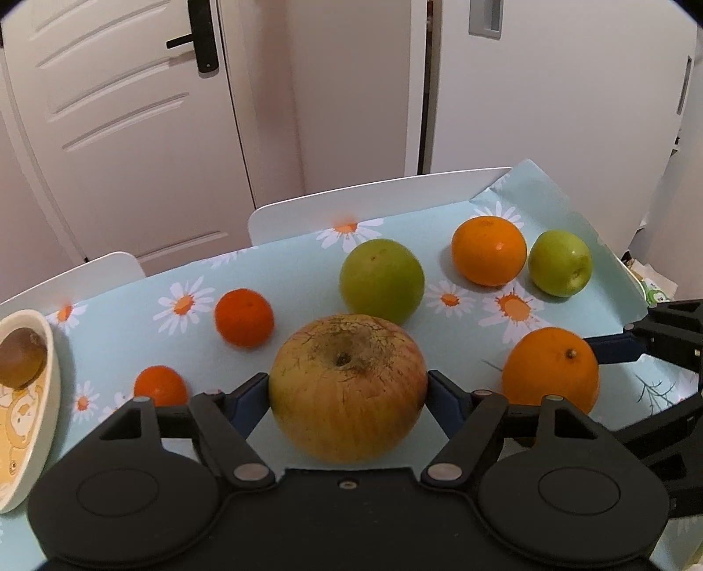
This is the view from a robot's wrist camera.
Suppose a depth sensor read the green apple at (382, 281) as exactly as far away as the big russet apple at (347, 386), and the reading for the big russet apple at (347, 386) was accurate. Was the reading for the green apple at (382, 281) too high or too low?
Answer:
too low
Which half of the picture (right or left) would you mask so that the part of the daisy cloth at (132, 316) disappears?
Answer:
left
When the daisy cloth at (132, 316) is dragged toward the photo's centre, which side of it leads, left or right?
Answer:
right
